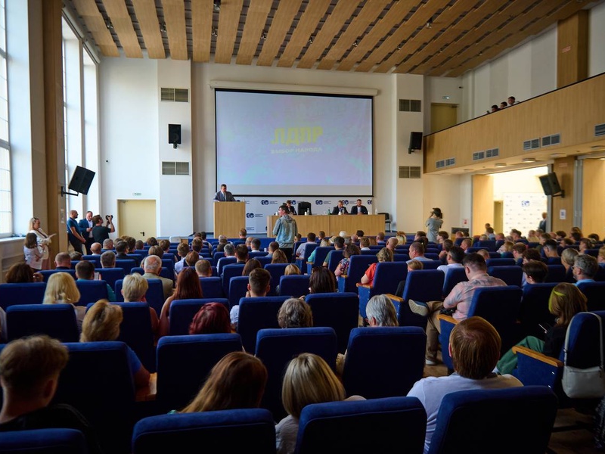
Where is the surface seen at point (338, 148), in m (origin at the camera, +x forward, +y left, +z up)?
(15.40, -1.29, 2.84)

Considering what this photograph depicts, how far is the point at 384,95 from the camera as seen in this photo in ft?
52.6

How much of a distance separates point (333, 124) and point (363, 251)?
9489 millimetres

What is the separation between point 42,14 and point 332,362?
32.0ft

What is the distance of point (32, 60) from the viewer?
25.9 feet

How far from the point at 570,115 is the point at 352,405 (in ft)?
37.3

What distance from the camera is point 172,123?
1376 cm

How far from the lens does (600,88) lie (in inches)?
372

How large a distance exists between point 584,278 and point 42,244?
25.2 ft

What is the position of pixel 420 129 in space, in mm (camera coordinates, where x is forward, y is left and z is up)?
(16183, -4446, 3711)

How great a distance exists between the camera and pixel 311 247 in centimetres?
786

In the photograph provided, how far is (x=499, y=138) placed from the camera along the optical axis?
12634 mm

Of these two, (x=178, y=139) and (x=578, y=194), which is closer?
(x=578, y=194)

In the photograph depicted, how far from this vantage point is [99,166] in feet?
44.5

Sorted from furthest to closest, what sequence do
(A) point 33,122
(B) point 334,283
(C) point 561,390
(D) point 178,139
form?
(D) point 178,139
(A) point 33,122
(B) point 334,283
(C) point 561,390

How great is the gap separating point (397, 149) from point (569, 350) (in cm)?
1406

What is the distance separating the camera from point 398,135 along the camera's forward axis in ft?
52.2

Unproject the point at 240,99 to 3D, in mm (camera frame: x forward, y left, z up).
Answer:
(14537, 2156, 4392)

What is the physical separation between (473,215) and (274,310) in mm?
14630

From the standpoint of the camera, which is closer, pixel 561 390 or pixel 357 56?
pixel 561 390

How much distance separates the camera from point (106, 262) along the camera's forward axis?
4.82 meters

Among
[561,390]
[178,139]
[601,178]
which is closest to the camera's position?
[561,390]

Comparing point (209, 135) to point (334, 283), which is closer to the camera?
point (334, 283)
